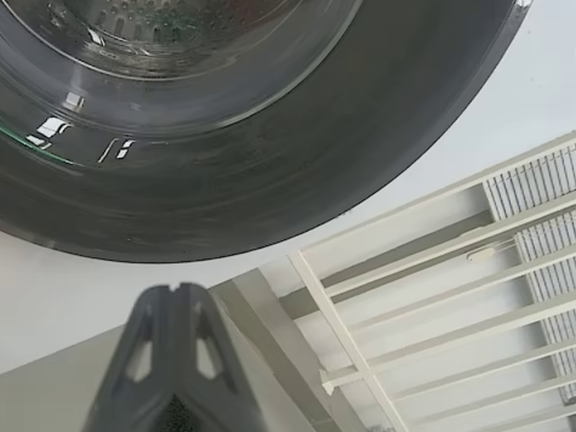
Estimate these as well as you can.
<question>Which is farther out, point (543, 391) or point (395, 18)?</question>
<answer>point (543, 391)</answer>
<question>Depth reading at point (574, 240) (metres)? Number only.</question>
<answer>1.92</answer>
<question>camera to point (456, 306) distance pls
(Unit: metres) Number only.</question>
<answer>2.06</answer>
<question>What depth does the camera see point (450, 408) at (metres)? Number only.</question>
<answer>2.36</answer>
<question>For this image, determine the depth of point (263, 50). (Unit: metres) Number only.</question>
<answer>0.44</answer>
